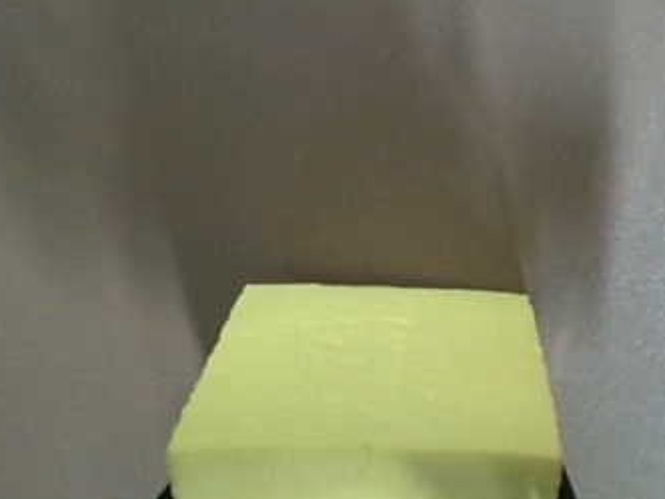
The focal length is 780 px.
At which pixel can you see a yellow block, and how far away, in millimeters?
(365, 481), 119 millimeters

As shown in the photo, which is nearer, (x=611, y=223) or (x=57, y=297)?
(x=611, y=223)

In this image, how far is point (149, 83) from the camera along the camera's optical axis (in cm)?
16.9

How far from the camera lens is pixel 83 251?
188mm

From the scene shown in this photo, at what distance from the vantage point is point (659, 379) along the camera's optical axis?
165 mm

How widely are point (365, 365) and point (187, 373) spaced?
2.68 inches

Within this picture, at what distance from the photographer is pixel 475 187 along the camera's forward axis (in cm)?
16.0

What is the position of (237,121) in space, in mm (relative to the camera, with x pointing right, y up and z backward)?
(-20, 27, -168)

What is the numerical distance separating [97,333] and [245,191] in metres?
0.054

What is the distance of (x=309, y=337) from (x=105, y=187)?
0.064 meters

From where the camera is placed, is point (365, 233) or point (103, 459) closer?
point (365, 233)

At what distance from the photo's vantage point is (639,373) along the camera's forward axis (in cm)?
16.6

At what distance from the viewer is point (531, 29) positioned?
14.6cm

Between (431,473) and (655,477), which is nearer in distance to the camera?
(431,473)

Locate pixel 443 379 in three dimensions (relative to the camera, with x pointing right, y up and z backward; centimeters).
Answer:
(1.9, -2.2, -13.5)

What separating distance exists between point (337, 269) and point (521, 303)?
4.1 centimetres

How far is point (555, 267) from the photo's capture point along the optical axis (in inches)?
6.38

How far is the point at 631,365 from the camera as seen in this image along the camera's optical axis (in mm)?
166
